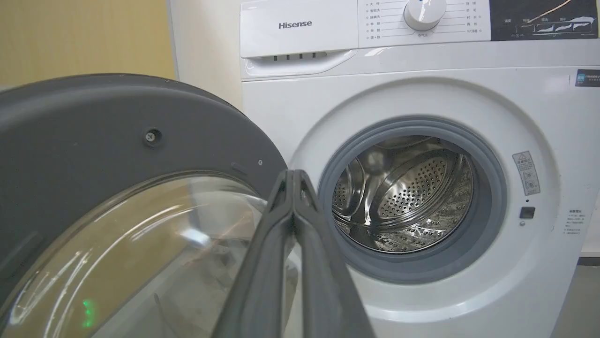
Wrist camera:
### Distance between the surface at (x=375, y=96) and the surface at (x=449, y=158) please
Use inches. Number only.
17.0

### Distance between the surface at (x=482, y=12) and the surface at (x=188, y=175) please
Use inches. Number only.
18.4

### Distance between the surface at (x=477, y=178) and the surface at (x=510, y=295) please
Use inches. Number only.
9.3

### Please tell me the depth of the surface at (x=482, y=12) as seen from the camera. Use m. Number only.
0.328

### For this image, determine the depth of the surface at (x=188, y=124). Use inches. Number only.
8.5

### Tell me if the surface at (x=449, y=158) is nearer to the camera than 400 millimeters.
No.

